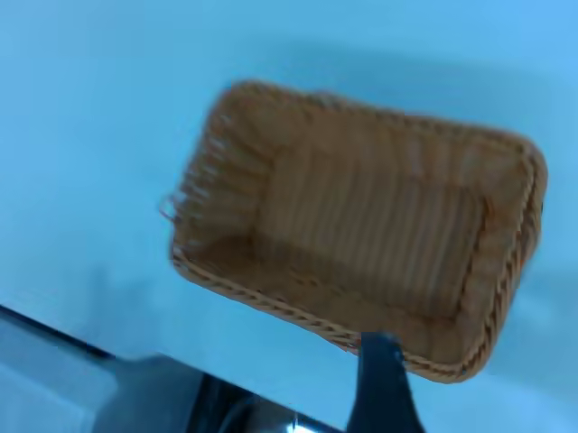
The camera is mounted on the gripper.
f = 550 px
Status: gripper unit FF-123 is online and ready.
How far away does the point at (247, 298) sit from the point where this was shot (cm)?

about 48.6 cm

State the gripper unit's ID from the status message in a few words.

FF-123

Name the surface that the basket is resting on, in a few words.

a light blue tabletop

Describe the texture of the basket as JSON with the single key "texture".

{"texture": "woven"}

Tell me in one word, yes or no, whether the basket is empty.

Yes

